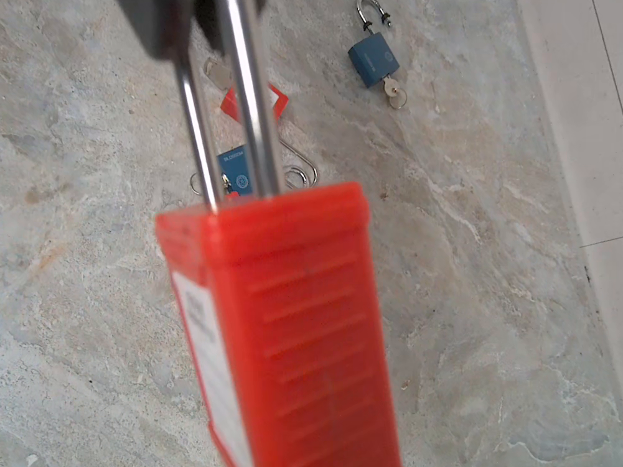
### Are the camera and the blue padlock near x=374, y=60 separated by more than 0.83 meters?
No

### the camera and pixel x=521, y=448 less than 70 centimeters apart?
Yes

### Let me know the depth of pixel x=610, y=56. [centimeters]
Roughly 52.2 centimeters

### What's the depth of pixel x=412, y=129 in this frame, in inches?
Roughly 18.4 inches

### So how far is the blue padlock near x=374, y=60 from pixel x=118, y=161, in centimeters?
Roughly 26.4 centimeters

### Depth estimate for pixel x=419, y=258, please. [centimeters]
Roughly 43.4 centimeters

